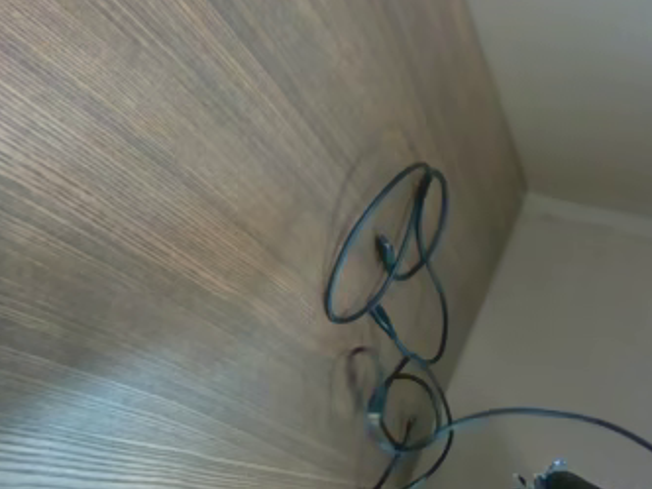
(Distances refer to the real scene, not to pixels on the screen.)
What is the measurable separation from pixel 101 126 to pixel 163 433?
23.3cm

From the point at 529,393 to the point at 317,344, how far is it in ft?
1.523

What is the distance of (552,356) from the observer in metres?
0.956

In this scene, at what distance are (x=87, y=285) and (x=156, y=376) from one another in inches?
3.93

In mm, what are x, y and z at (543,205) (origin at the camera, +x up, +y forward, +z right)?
(59, 1043, 331)

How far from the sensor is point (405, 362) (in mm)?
815

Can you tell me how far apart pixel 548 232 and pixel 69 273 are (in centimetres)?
83.4

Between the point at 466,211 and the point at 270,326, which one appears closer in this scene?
the point at 270,326

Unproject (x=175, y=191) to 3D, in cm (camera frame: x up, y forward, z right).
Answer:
(3.4, 40.0, -9.6)

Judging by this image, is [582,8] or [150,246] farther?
[582,8]

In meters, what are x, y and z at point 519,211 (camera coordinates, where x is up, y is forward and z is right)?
(0.050, 1.034, 0.293)

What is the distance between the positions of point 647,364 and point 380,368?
0.399 metres

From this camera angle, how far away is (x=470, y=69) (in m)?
0.738

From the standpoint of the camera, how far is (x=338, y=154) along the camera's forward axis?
552 millimetres

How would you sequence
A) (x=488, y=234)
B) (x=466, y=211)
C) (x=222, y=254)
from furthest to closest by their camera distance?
(x=488, y=234) → (x=466, y=211) → (x=222, y=254)

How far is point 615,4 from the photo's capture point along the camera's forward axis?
2.036 feet

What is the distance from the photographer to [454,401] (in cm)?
98.4

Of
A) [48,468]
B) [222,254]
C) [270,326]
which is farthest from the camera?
[270,326]

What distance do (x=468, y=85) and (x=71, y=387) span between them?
1.821 ft

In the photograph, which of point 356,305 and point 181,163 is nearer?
point 181,163

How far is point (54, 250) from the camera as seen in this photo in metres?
0.331

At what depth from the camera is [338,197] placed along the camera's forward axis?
0.570m

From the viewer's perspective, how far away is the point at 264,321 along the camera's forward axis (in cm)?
52.4
